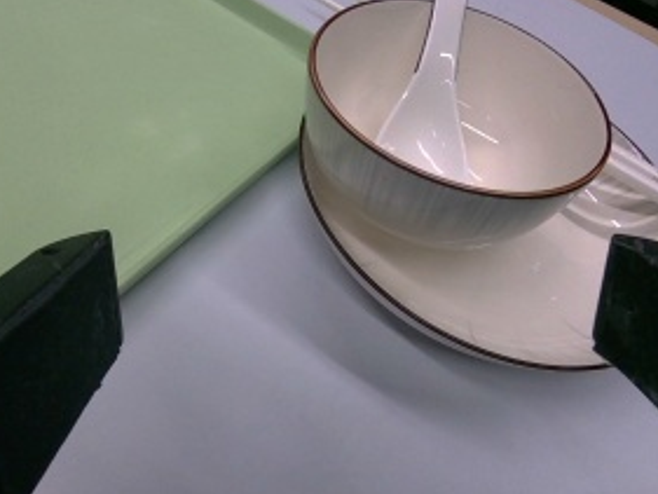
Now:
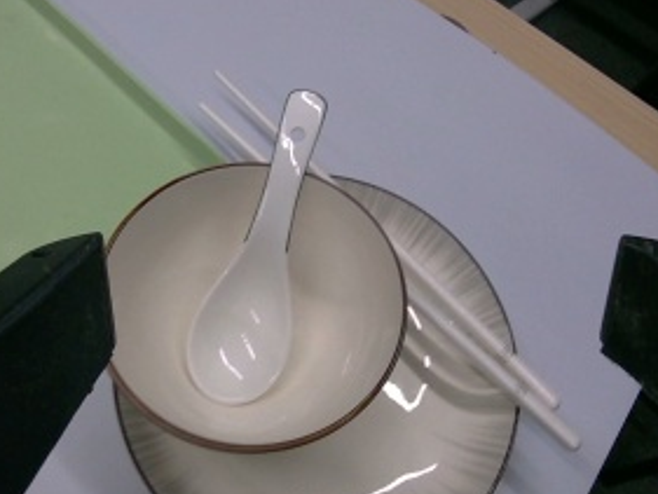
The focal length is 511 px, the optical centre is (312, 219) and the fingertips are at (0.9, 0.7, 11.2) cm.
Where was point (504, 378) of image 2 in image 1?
out of view
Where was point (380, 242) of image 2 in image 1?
[557, 62]
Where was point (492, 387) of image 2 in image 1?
[651, 213]
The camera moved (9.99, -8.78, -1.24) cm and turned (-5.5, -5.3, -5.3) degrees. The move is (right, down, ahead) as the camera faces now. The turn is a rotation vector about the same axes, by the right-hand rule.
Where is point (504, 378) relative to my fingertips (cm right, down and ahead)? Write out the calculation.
In image 1: out of view, so can't triangulate
Depth: about 23.4 cm
Right of the camera = (x - centre x) * depth / focal length = (504 - 312) * 23.4 / 511 = 8.8 cm
Down from the camera = (y - centre y) * depth / focal length = (378 - 219) * 23.4 / 511 = 7.3 cm
From the fingertips = (right, down, depth) - fingertips = (8.8, 7.3, 23.4) - (0.9, 0.7, 11.2) = (7.9, 6.6, 12.2) cm
If I closed now, would that point be between the fingertips? no
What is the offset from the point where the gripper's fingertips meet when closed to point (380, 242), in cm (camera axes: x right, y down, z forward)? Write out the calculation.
In image 1: (557, 62)
Lens distortion: small
Corrected for the turn = (557, 62) rotated by (5.5, 5.3, 5.3) degrees = (645, 25)
Disparity in x = 645 - 380 = 265 px
Pixels from centre = 645 - 312 = 333 px
Depth = (focal length * move right - pixels from centre * move ahead) / disparity = (511 * 9.99 - 333 * (-1.24)) / 265 = (5104.89 - (-412.92)) / 265 = 5517.81 / 265 = 20.8 cm
Right of the camera = (x - centre x) * depth / focal length = (380 - 312) * 20.8 / 511 = 2.8 cm
Down from the camera = (y - centre y) * depth / focal length = (242 - 219) * 20.8 / 511 = 0.9 cm
From the fingertips = (right, down, depth) - fingertips = (2.8, 0.9, 20.8) - (0.9, 0.7, 11.2) = (1.9, 0.2, 9.6) cm
If I closed now, would that point be between the fingertips? no
